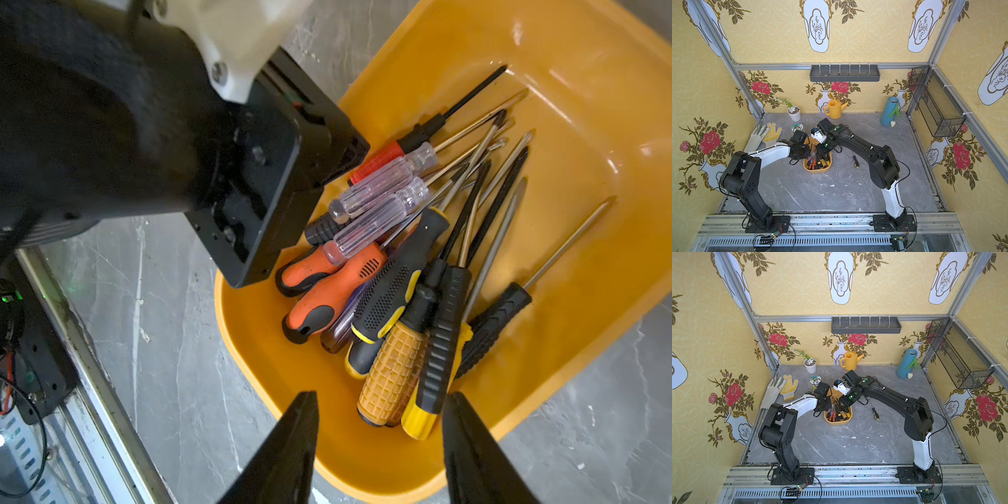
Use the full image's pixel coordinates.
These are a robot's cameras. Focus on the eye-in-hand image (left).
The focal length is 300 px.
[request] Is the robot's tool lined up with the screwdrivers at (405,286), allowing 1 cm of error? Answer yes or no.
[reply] no
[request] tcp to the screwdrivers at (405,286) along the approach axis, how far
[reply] 0.081 m or so.
